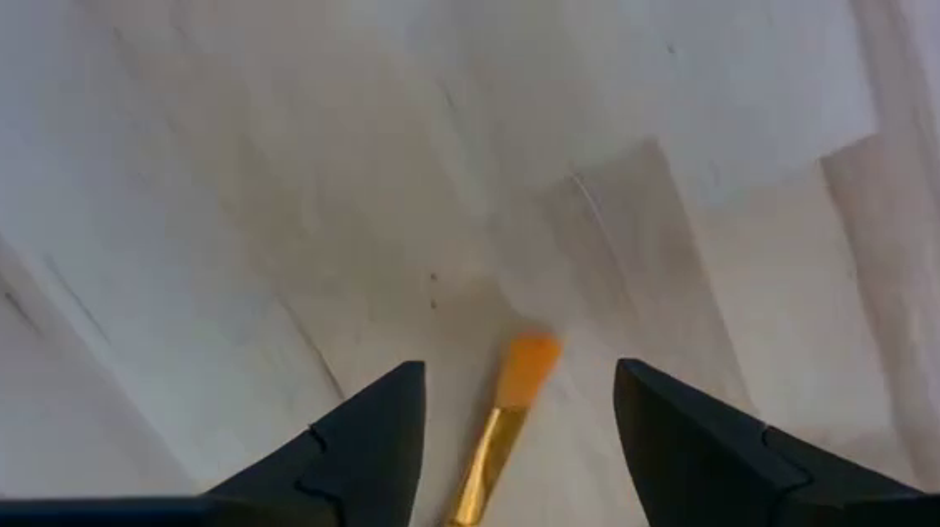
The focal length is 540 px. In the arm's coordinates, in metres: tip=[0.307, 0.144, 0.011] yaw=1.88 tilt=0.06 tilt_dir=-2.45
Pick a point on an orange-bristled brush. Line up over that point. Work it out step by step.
Orange-bristled brush: at (488, 458)
Where the gripper would land: (529, 352)
Error right in the picture: about -0.010 m
Error up in the picture: about -0.027 m
Picture right, in the arm's axes = (cos(yaw), sin(yaw)) = (cos(1.88), sin(1.88)) = (-0.304, 0.953)
Picture up, in the arm's axes = (-sin(yaw), cos(yaw)) = (-0.953, -0.304)
Move = error right * picture right + error up * picture up = -0.010 * (-0.304, 0.953) + (-0.027) * (-0.953, -0.304) = (0.029, -0.001) m
New position = tip + move = (0.307, 0.144) + (0.029, -0.001) = (0.336, 0.143) m
Distance to move = sqrt(0.029^2 + (-0.001)^2) = 0.029 m
Lined up to begin with (within 0.02 m)? 0.029 >= 0.02, so no
